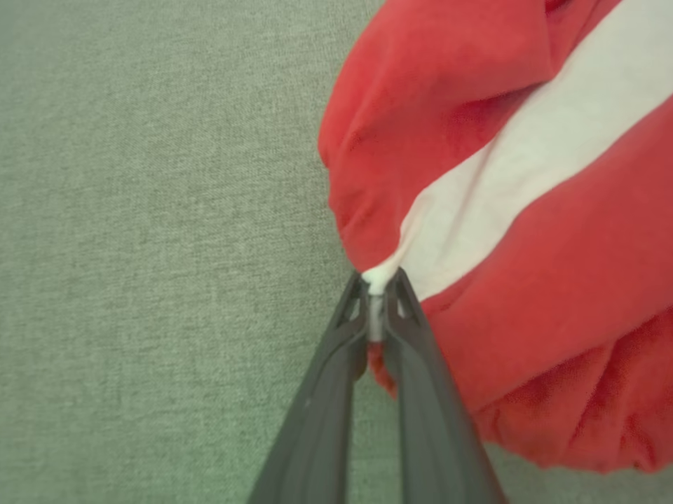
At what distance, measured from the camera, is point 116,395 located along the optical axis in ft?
0.37

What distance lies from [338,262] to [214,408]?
0.06m

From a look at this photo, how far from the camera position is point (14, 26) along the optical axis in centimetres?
21.3

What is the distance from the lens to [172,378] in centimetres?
11.3

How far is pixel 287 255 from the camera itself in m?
0.12

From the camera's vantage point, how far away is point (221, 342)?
0.373ft

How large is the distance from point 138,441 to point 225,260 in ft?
0.21

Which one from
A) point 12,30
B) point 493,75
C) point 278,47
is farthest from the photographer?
point 12,30

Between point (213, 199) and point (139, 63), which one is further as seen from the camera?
point (139, 63)

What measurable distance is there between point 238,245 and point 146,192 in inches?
1.79

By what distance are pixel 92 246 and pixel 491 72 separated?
15.2 centimetres

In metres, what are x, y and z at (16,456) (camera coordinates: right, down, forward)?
(-0.105, 0.067, 0.113)

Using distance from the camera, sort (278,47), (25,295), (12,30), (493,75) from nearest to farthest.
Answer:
(493,75) < (25,295) < (278,47) < (12,30)

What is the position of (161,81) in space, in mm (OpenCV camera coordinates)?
(-78, -76, 162)

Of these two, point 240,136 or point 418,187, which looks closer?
point 418,187

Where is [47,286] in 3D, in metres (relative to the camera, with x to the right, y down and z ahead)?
(-0.105, 0.013, 0.131)

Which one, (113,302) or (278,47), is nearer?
(113,302)

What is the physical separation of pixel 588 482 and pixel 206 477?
0.11 metres

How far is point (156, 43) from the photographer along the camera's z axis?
0.17 metres

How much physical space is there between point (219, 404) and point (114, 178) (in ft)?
0.32

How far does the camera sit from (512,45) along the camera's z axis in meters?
0.10

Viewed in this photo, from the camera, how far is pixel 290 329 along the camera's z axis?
112 mm

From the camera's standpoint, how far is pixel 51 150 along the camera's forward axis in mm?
156
